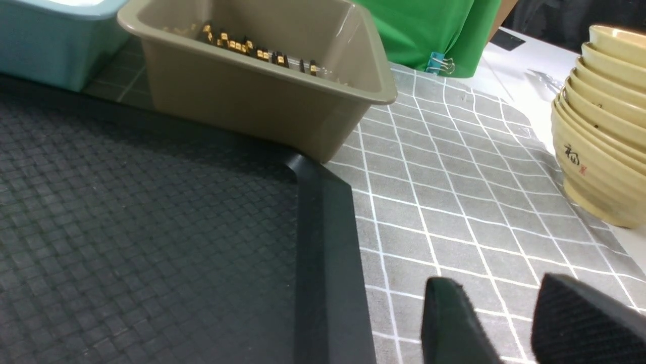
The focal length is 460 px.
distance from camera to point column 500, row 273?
35.7cm.
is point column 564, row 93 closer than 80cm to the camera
Yes.
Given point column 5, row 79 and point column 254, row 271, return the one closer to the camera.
Point column 254, row 271.
